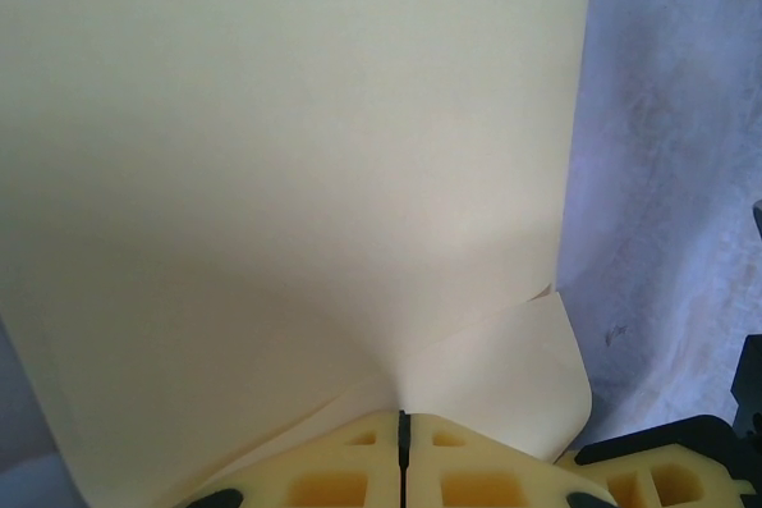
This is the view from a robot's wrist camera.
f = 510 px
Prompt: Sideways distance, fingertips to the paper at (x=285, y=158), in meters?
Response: Roughly 0.016 meters to the left for the paper at (x=285, y=158).

